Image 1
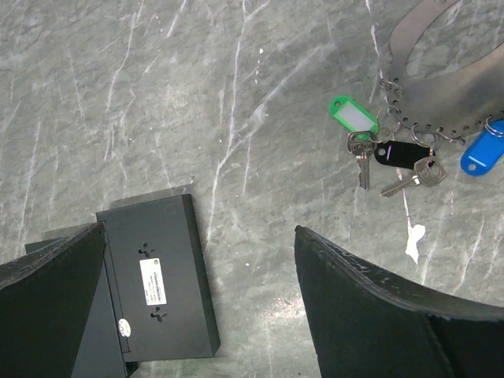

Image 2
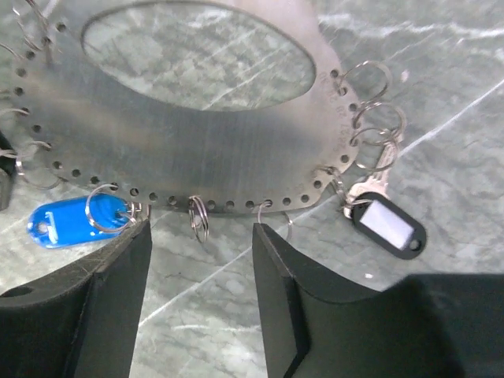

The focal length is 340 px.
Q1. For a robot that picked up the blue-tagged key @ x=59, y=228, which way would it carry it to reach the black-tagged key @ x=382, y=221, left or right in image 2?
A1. right

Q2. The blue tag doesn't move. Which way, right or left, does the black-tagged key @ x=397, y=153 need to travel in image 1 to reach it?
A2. right

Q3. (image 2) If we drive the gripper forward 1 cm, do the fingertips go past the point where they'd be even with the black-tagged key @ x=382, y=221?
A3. no

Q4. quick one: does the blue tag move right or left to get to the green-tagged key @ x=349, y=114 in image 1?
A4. left

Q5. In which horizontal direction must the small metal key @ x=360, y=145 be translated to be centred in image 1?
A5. left

